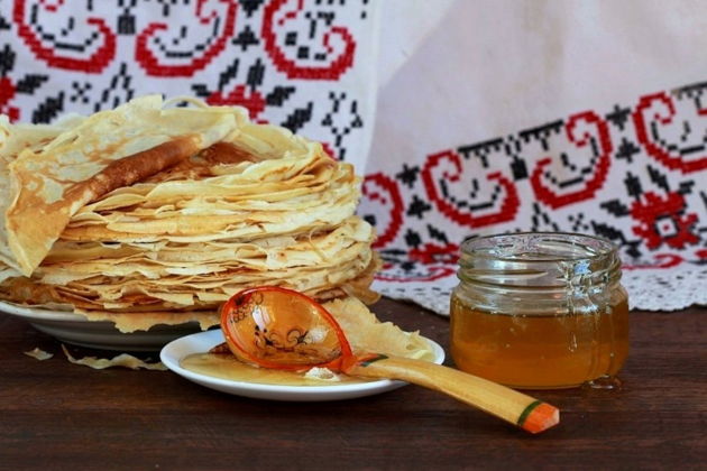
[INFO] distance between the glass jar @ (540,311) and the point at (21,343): 0.31 metres
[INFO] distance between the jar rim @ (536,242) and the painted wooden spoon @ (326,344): 0.13 metres
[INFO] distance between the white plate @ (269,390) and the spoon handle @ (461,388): 0.09 metres
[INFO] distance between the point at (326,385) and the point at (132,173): 0.17 metres
